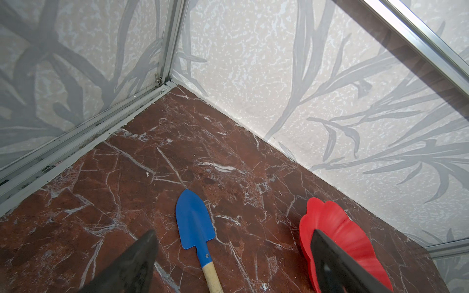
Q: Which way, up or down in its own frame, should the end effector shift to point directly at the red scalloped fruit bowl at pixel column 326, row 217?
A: Down.
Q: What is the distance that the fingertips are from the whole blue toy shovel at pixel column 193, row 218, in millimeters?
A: 223 mm.
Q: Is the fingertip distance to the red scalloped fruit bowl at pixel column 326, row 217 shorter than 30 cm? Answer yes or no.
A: No.
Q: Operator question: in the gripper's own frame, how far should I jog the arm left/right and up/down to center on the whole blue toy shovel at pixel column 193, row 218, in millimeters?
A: Left: 70 mm, then down: 151 mm.
